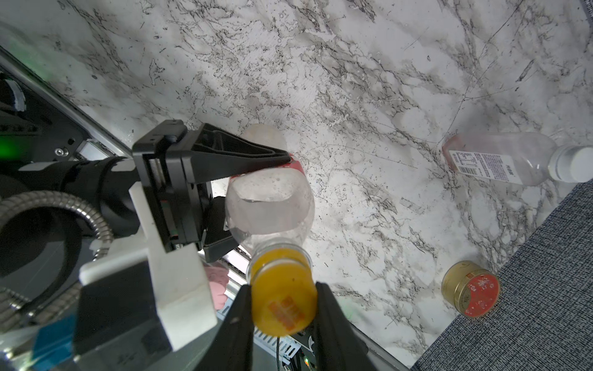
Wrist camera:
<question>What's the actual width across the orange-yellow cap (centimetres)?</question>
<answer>2.6cm</answer>
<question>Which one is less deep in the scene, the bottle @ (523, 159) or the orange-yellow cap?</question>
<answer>the orange-yellow cap</answer>
